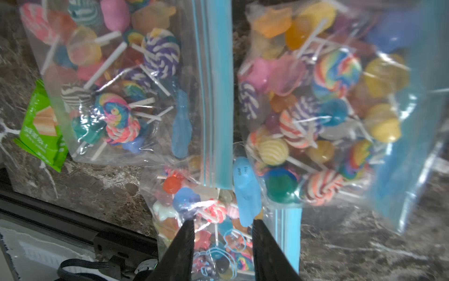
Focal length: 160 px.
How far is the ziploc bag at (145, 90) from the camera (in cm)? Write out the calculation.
Physical size ≈ 12.9 cm
Edge pixels: (47, 90), (231, 90)
Size in the image = 231 - 47 = 184 px
Depth = focal length × physical size / size in the image = 160 × 12.9 / 184 = 11.2 cm
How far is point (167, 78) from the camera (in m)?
0.113
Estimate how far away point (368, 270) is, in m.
0.154
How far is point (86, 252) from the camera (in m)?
0.185
